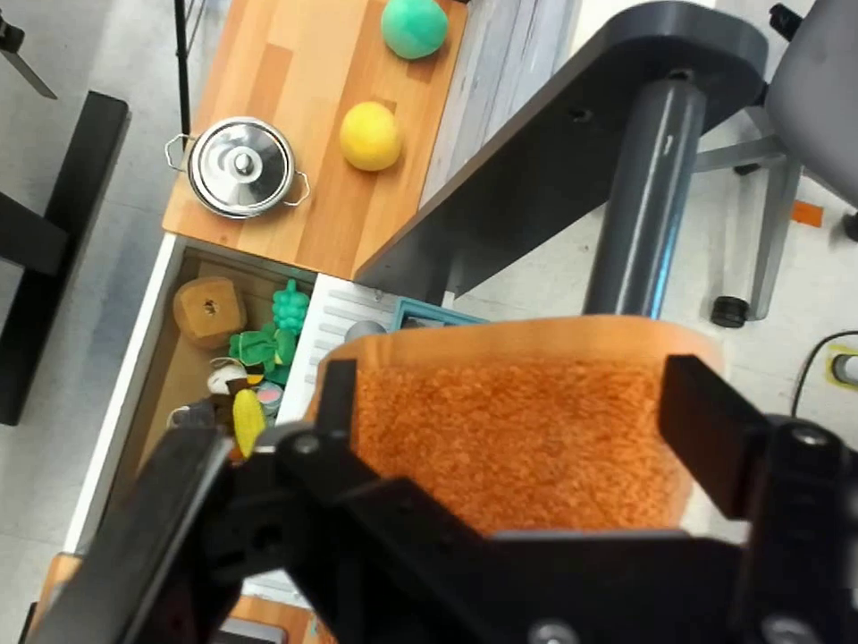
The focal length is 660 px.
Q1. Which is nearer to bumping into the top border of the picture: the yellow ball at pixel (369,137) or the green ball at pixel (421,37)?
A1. the green ball

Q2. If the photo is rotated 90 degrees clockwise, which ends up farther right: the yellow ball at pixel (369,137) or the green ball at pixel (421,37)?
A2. the green ball

